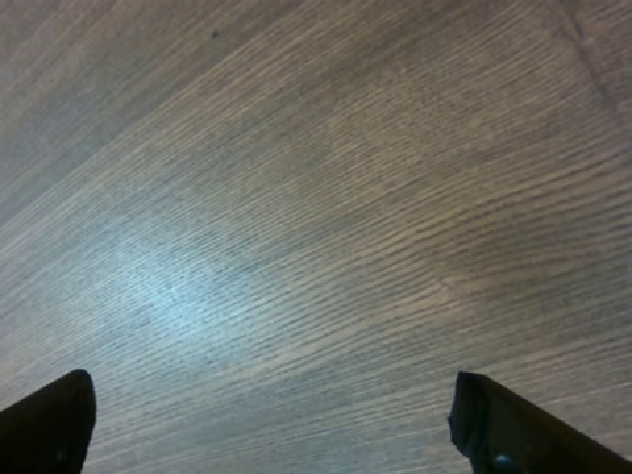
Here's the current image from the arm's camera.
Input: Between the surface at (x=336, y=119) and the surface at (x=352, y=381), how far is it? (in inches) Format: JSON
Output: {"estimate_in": 4.5}
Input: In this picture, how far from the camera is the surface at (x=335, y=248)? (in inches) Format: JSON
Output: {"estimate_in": 7.4}
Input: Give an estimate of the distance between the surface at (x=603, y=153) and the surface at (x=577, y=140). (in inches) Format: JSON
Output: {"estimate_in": 0.4}
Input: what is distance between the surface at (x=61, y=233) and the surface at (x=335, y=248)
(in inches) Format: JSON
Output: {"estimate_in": 6.6}
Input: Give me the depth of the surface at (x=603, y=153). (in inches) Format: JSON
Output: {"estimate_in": 6.2}
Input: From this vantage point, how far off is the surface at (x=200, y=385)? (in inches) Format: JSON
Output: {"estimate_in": 8.4}
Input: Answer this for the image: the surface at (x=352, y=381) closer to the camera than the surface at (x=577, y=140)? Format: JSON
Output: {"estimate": false}
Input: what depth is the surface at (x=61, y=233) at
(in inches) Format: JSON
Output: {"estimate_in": 9.5}
